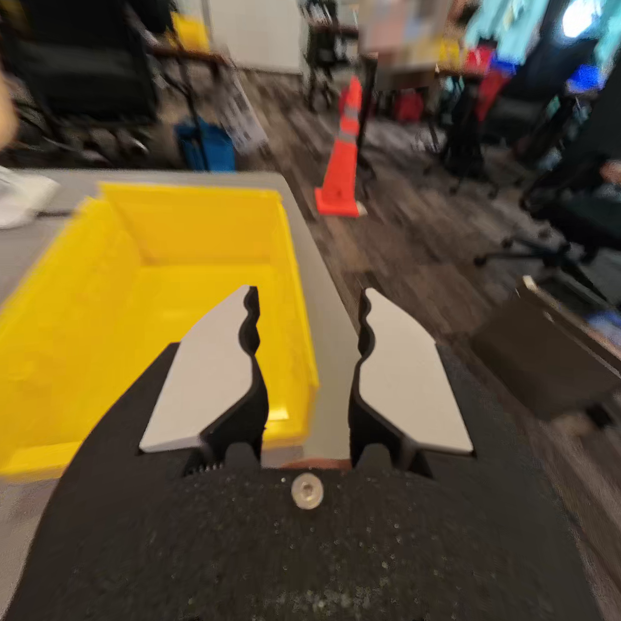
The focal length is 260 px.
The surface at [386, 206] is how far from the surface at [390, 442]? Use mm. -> Looks like 2252mm.
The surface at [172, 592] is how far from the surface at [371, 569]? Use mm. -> Looks like 30mm.
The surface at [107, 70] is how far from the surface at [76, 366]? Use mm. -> Looks like 1698mm.
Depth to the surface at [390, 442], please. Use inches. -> Roughly 2.6in.
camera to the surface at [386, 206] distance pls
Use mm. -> 2064mm from the camera.
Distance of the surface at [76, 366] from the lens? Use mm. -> The camera is 237mm from the surface at [76, 366].
